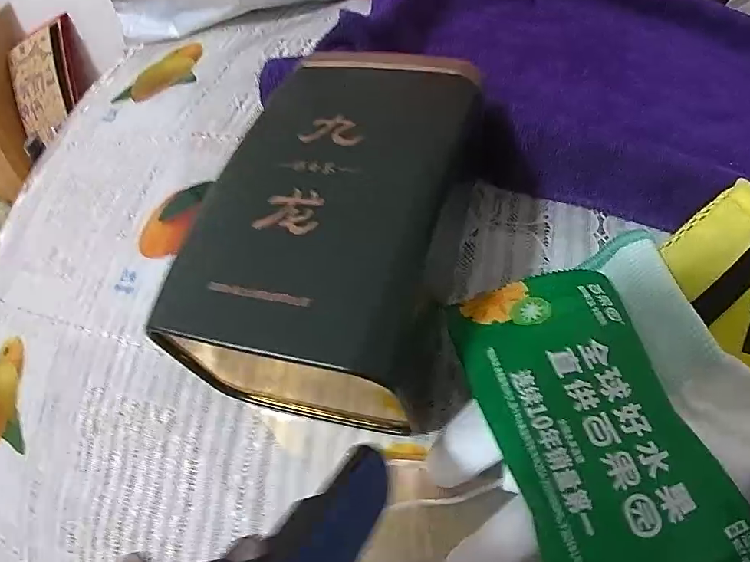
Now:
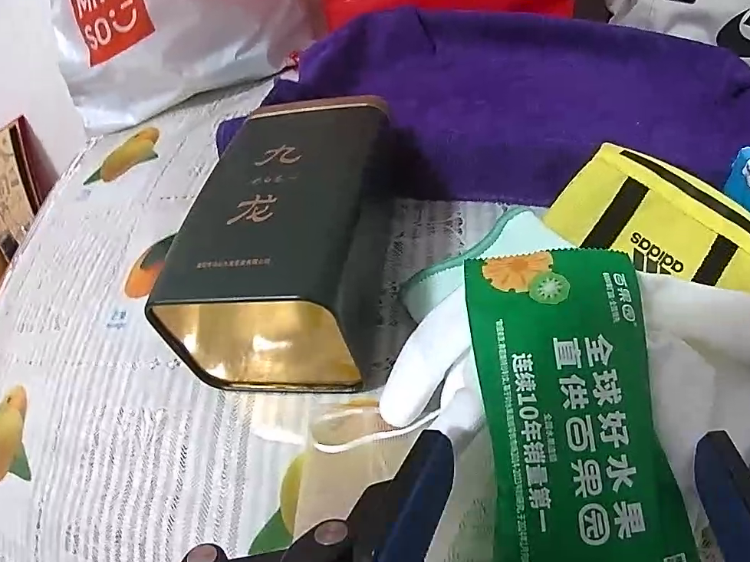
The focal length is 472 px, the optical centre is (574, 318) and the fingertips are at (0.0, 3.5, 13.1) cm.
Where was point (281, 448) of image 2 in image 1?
[307, 482]
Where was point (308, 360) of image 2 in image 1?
[345, 389]
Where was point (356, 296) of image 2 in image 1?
[414, 321]
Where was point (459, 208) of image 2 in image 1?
[548, 209]
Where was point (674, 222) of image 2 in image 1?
out of view
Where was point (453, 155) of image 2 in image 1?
[553, 148]
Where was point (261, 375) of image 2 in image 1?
[287, 394]
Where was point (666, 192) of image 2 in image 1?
out of view
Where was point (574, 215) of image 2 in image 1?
[696, 261]
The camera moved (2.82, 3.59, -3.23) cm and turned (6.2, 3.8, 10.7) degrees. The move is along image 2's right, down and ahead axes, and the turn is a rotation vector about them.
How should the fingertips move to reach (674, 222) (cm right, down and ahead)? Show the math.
In image 1: out of view, so can't triangulate
Depth ≈ 19.0 cm
Right of the camera ≈ 4.2 cm
Down from the camera ≈ -4.0 cm
From the fingertips = (right, down, depth) - fingertips = (4.2, -4.0, 19.0) - (0.0, 3.5, 13.1) = (4.2, -7.5, 5.9) cm
Would the fingertips close on that exact spot? no
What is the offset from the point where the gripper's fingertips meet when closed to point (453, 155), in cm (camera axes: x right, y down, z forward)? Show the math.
In image 1: (553, 148)
Lens distortion: too large to triangulate
Depth ≈ 21.8 cm
Right of the camera ≈ -6.0 cm
Down from the camera ≈ -8.1 cm
From the fingertips = (right, down, depth) - fingertips = (-6.0, -8.1, 21.8) - (0.0, 3.5, 13.1) = (-6.0, -11.6, 8.7) cm
Would the fingertips close on that exact spot? no
